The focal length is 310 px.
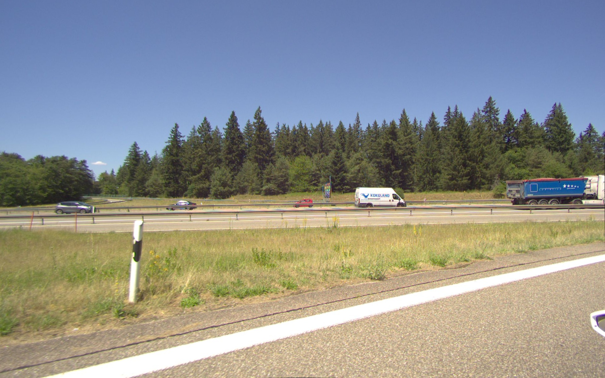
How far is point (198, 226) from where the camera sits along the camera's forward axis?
20819 mm

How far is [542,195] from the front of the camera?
3633cm

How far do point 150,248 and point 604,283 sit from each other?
31.1 ft

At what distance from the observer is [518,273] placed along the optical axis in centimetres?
567

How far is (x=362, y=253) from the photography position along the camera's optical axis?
23.8 feet

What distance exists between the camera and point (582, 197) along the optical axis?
1436 inches

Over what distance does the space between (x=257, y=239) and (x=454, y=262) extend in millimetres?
6063

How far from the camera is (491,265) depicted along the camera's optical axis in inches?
248

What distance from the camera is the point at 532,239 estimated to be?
985cm

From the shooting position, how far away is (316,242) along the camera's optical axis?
8.76 metres

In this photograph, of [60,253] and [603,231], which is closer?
[60,253]

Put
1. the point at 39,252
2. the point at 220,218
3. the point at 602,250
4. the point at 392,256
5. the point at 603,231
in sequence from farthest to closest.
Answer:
the point at 220,218, the point at 603,231, the point at 602,250, the point at 39,252, the point at 392,256

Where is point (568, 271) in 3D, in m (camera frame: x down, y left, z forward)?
(1.47, -5.07, 5.97)

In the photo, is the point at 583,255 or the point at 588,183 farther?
the point at 588,183

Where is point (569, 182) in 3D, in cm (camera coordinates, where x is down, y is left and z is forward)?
(-98, -3052, 3583)

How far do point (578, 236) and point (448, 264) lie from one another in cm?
729

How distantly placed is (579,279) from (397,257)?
3.14 m

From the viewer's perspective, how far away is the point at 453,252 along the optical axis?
7463 millimetres

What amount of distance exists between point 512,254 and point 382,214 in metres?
21.0

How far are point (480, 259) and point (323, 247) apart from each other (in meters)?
3.67

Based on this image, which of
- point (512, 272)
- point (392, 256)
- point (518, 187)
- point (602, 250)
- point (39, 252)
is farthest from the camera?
point (518, 187)

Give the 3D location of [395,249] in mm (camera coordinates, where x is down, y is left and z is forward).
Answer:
(1403, -2286, 7795)
